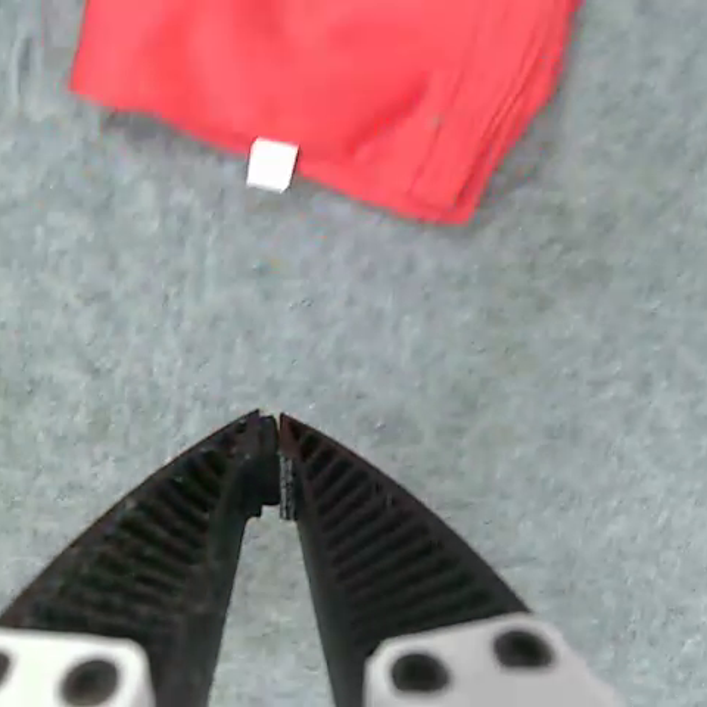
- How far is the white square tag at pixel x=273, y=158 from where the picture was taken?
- 23.9 cm
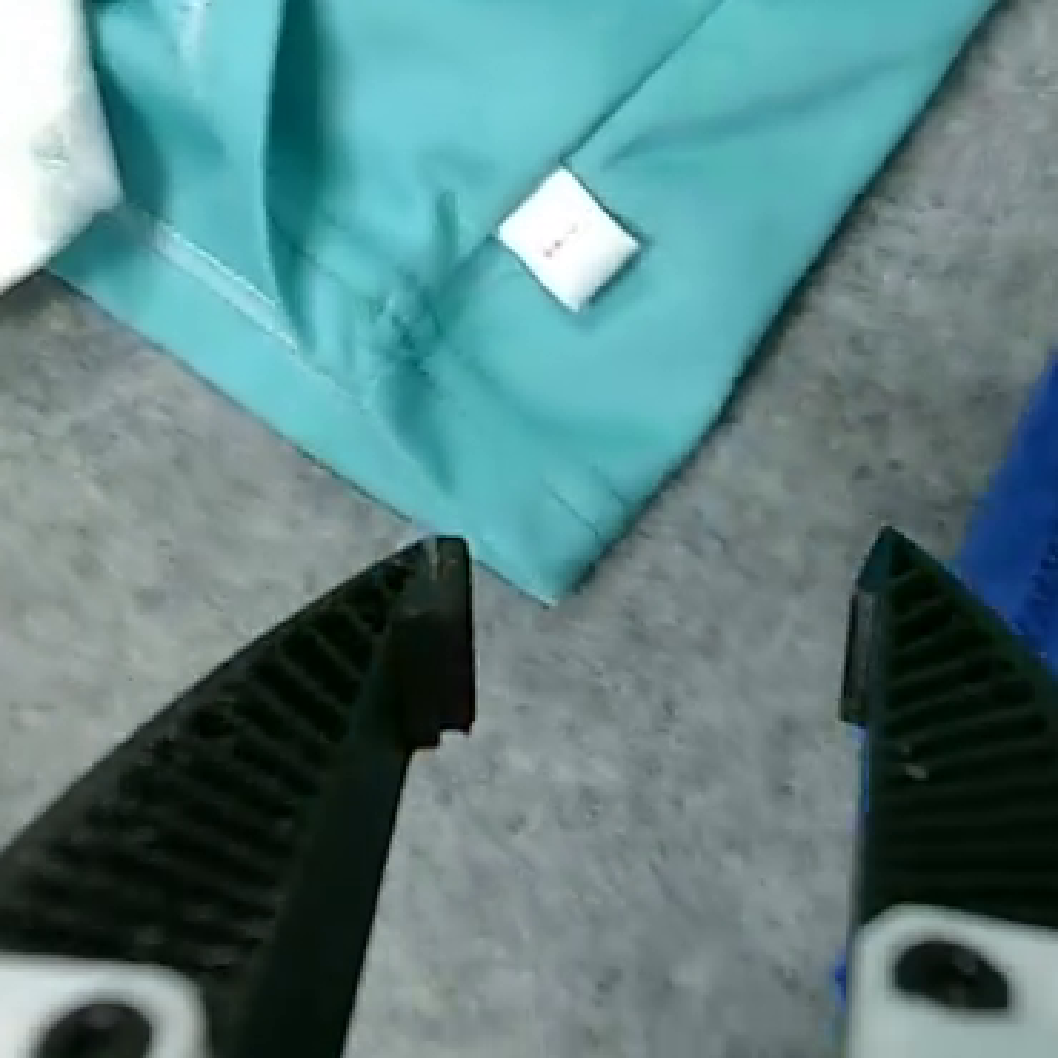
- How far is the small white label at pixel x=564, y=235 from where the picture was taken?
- 19.9 cm
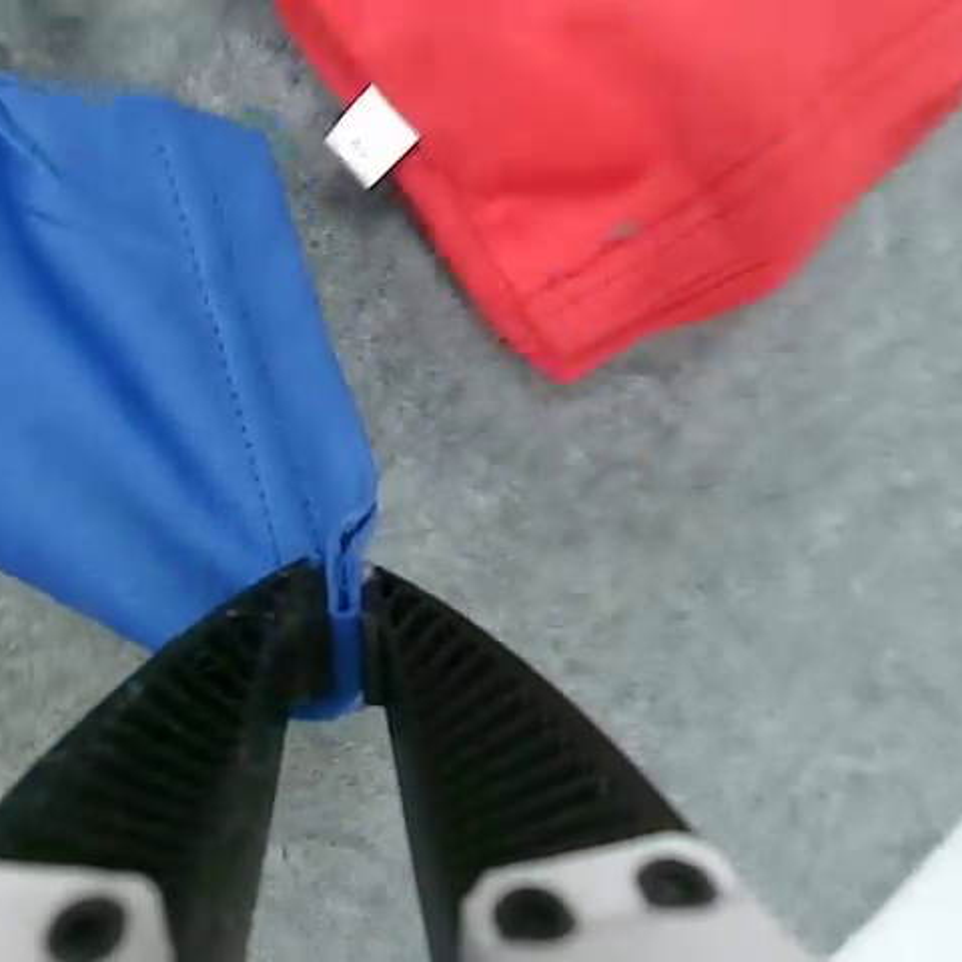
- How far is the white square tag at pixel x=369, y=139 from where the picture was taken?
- 19.0 cm
